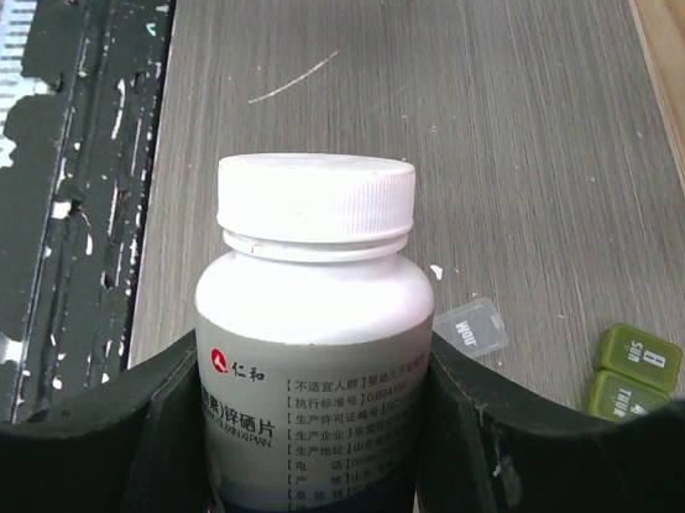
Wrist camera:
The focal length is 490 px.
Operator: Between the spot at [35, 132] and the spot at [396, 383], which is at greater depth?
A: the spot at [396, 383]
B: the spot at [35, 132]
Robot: B
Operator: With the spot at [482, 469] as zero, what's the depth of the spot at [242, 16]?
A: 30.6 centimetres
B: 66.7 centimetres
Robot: A
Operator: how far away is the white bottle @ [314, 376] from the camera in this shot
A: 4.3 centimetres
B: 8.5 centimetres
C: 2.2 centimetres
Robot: B
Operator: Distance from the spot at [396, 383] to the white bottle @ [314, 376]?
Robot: 1.7 centimetres.
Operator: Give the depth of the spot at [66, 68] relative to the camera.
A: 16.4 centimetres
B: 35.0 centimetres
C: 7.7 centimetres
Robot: B
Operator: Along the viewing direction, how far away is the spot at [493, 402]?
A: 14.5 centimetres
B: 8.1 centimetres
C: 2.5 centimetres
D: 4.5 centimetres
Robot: B
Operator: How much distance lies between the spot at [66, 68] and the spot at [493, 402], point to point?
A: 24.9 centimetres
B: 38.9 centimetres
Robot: B
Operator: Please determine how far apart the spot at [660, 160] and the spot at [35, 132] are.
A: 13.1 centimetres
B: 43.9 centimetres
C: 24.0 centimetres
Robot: B
